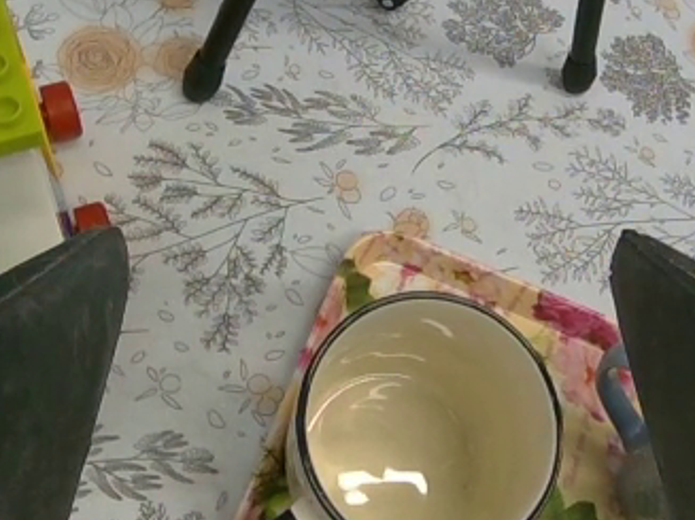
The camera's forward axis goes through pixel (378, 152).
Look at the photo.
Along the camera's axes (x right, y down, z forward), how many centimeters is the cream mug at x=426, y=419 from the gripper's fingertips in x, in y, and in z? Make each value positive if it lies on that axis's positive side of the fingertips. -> (2.1, 9.5, 20.4)
